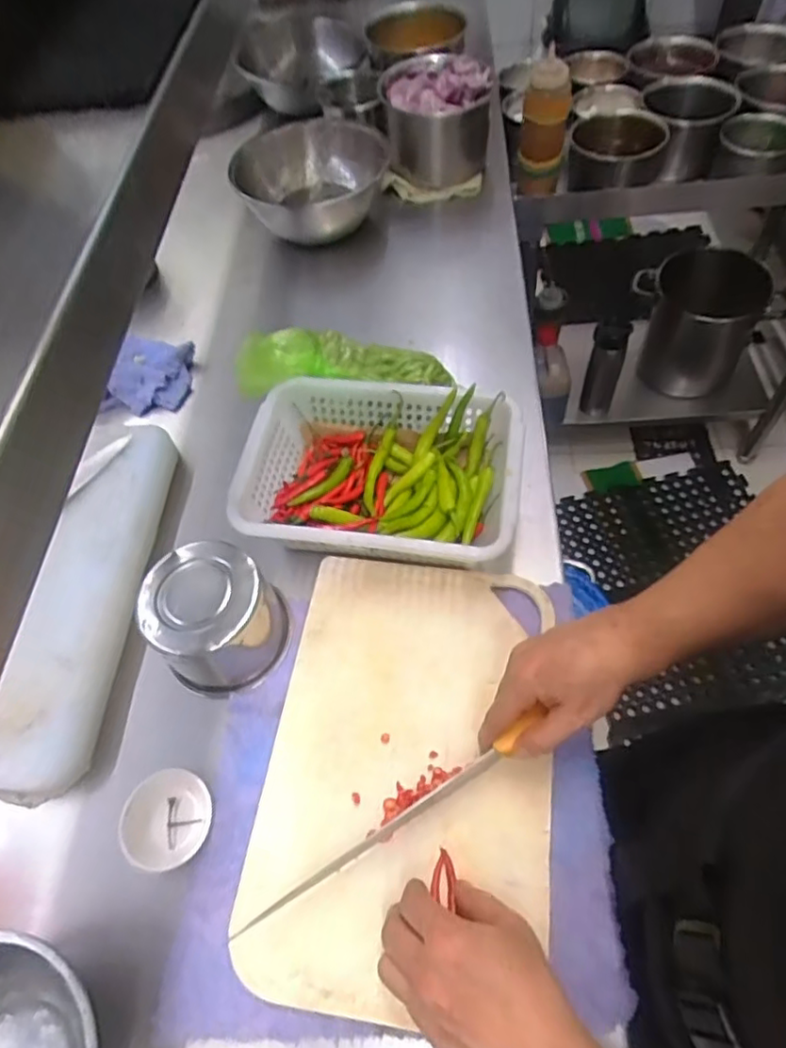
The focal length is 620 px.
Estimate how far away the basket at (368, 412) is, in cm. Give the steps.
Endpoints: (241, 453), (521, 486)
True size: about 28.4 cm
Size in pixels = sqrt((521 - 241)^2 + (486 - 453)^2) = 282 px
Depth = focal length * true size / size in pixels = 620 * 28.4 / 282 = 62.4 cm
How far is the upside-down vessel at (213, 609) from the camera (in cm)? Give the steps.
Endpoints: (162, 557), (264, 676)
True size: about 13.9 cm
Size in pixels = sqrt((264 - 162)^2 + (676 - 557)^2) = 157 px
Depth = focal length * true size / size in pixels = 620 * 13.9 / 157 = 54.9 cm
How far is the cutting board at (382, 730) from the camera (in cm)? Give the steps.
Endpoints: (394, 562), (394, 1029)
True size: about 38.9 cm
Size in pixels = 1029 - 562 = 467 px
Depth = focal length * true size / size in pixels = 620 * 38.9 / 467 = 51.6 cm
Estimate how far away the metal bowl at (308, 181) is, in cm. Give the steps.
Endpoints: (227, 170), (387, 169)
True size: about 23.1 cm
Size in pixels = sqrt((387 - 227)^2 + (170 - 169)^2) = 160 px
Depth = focal length * true size / size in pixels = 620 * 23.1 / 160 = 89.5 cm
